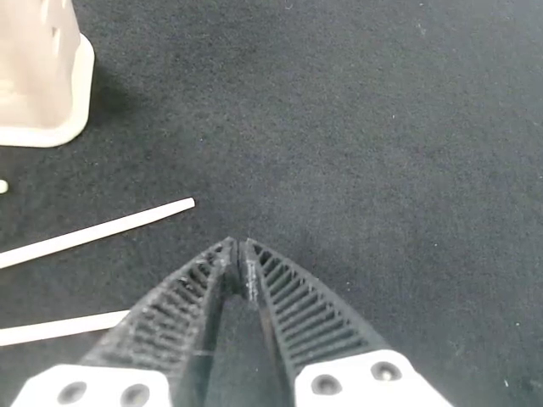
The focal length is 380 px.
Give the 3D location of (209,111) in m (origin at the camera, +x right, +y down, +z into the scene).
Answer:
(-0.031, -0.047, 0.206)

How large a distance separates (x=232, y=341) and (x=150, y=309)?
0.251 feet

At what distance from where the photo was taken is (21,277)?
155 mm

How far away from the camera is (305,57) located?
236 mm

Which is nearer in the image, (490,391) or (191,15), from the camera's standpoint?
(490,391)

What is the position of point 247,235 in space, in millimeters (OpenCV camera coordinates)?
(-9, 17, 182)

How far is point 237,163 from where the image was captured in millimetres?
197

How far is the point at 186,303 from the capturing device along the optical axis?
0.098m

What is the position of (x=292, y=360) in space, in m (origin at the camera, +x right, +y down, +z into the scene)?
(0.005, 0.034, 0.082)

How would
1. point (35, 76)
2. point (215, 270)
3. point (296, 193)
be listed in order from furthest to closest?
point (296, 193) → point (35, 76) → point (215, 270)

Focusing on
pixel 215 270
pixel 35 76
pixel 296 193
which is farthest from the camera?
pixel 296 193

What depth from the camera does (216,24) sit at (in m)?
0.232

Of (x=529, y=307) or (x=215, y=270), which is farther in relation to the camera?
(x=529, y=307)

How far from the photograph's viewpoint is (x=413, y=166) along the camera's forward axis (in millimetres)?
219

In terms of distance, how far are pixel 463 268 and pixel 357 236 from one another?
0.192ft

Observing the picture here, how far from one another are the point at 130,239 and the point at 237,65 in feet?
0.382

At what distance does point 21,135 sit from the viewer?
0.576 ft

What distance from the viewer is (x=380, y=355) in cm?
7.9

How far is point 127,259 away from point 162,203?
1.15 inches

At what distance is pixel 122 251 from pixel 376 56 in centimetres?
19.3

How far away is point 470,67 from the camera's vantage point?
0.865ft

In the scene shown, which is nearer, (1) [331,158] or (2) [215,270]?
(2) [215,270]

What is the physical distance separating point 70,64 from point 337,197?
0.473 ft
